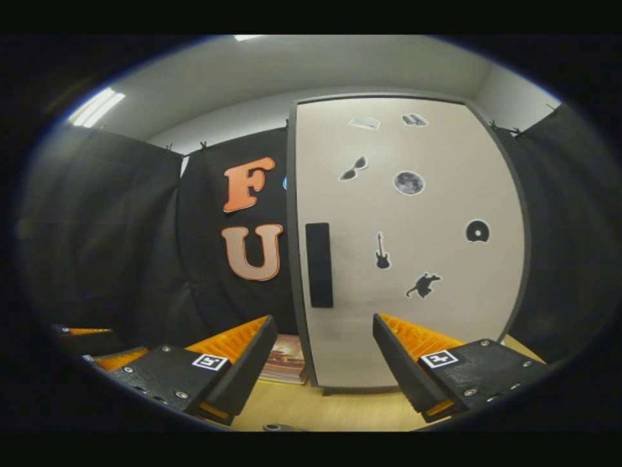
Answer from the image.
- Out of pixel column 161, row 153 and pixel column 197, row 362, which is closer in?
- pixel column 197, row 362
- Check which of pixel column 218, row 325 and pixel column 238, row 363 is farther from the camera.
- pixel column 218, row 325
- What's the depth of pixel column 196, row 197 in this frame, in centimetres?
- 85.8 cm
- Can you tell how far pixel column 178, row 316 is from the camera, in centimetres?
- 82.9 cm
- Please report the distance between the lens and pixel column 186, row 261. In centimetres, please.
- 84.2 cm
